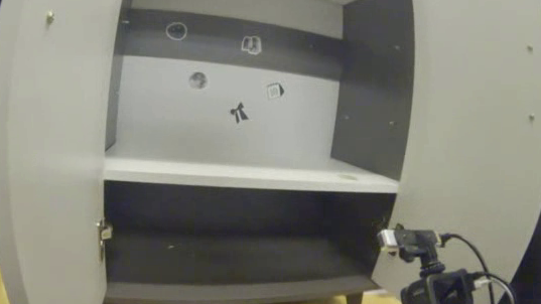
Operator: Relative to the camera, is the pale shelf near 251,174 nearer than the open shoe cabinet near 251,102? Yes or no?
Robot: Yes.
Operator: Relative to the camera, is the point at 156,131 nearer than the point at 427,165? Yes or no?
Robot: No.
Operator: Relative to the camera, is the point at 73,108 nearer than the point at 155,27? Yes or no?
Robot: Yes.
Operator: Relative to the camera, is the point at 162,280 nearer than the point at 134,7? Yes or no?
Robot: Yes.
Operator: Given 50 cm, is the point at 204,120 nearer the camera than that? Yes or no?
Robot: No.
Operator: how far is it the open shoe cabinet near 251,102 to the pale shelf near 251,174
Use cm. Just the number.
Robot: 27.1
